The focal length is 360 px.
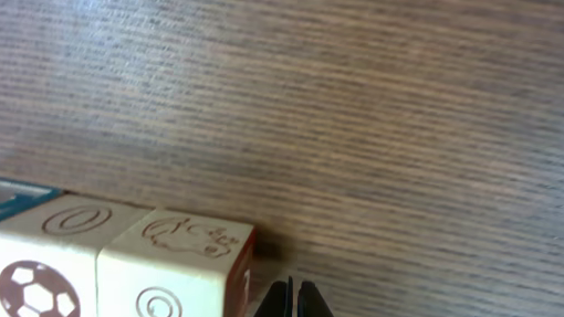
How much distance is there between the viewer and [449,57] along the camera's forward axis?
0.087 m

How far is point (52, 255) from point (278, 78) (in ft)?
0.224

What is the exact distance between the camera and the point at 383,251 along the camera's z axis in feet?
0.332

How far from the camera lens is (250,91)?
97mm

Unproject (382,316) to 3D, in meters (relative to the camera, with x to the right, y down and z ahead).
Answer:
(0.030, 0.048, 0.106)

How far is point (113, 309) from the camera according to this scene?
0.083m

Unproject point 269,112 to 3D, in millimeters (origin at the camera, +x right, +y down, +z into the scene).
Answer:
(-3, -12, 97)

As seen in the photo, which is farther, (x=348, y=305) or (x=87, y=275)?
(x=348, y=305)

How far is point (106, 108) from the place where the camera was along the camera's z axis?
0.104 meters

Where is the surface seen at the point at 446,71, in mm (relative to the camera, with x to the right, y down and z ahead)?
(41, -22, 88)

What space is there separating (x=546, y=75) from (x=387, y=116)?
3.9 cm

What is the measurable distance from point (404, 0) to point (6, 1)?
106 millimetres

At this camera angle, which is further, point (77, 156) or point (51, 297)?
point (77, 156)

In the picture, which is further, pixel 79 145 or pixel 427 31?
pixel 79 145

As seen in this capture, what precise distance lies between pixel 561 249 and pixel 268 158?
0.083m

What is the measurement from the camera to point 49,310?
8.6 cm

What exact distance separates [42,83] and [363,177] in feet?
0.313

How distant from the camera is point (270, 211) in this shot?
10.4 cm

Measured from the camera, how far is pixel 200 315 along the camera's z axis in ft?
0.262

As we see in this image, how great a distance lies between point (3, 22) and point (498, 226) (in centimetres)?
14.8

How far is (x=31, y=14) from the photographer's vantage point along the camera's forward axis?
0.332ft
